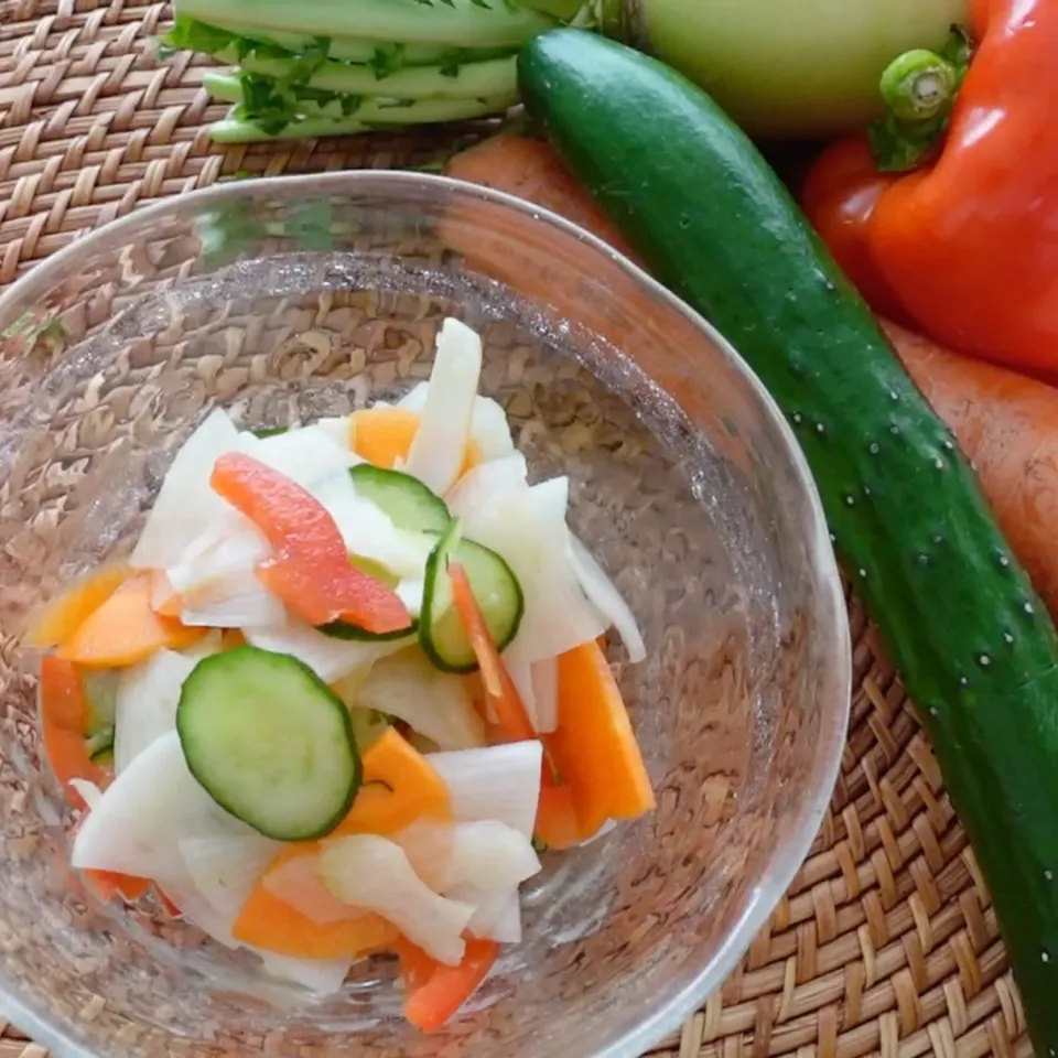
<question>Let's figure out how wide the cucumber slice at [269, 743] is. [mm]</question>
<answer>I'd say 28 mm.</answer>
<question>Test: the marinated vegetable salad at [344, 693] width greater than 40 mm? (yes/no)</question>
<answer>yes</answer>
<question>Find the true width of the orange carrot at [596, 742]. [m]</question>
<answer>I'd say 0.016 m.</answer>
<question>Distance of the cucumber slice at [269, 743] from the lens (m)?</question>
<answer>It's about 0.365 m away.</answer>
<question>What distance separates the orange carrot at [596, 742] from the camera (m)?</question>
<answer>About 0.392 m from the camera.</answer>
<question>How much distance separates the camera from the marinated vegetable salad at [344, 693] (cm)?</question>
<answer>I'd estimate 38.0 cm.</answer>
